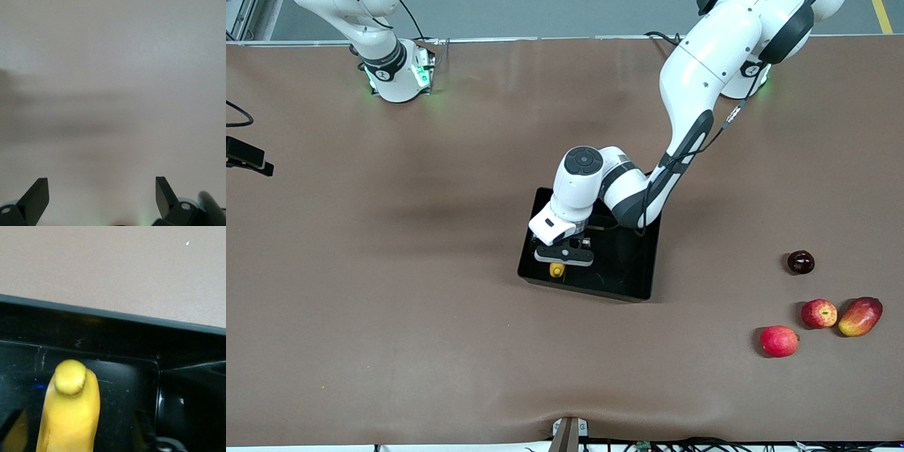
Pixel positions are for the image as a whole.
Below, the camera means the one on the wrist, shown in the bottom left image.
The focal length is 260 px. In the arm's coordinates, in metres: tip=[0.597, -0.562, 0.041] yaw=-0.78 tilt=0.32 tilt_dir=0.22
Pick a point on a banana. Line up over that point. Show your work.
Banana: at (70, 427)
Spot straight below the gripper: (79, 434)
Error right in the picture ≈ -0.007 m
Error up in the picture ≈ 0.007 m
Picture right, in the arm's axes = (cos(yaw), sin(yaw)) = (cos(-0.78), sin(-0.78)) = (0.711, -0.703)
Picture up, in the arm's axes = (-sin(yaw), cos(yaw)) = (0.703, 0.711)
Move = error right × picture right + error up × picture up = -0.007 × (0.711, -0.703) + 0.007 × (0.703, 0.711) = (0.000, 0.010) m
Target = tip + move = (0.597, -0.562) + (0.000, 0.010) = (0.597, -0.552) m
Length of the move = √(0.000² + 0.010²) = 0.010 m
Already lined up (within 0.02 m)? 0.010 < 0.02, so yes
